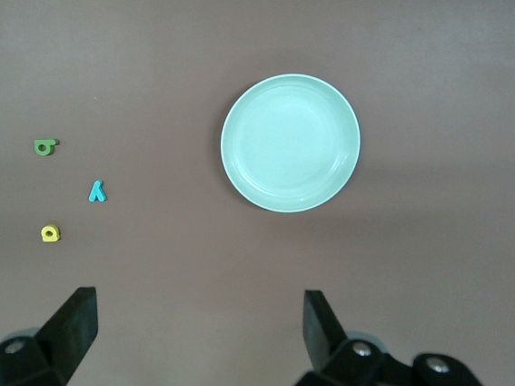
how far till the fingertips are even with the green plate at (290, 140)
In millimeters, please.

366

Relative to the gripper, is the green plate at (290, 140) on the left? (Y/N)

N

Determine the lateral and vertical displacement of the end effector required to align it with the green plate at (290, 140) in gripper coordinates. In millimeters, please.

right: 108, up: 61

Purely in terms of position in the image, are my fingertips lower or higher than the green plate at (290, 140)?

lower

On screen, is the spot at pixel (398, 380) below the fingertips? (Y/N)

Y

